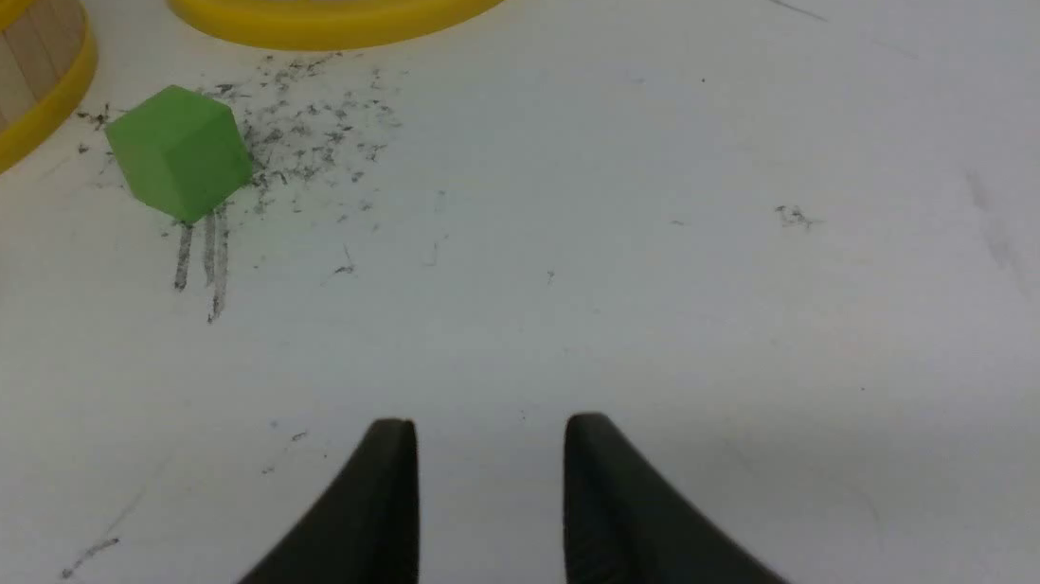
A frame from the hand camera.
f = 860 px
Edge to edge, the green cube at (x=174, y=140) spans 4.4 centimetres.
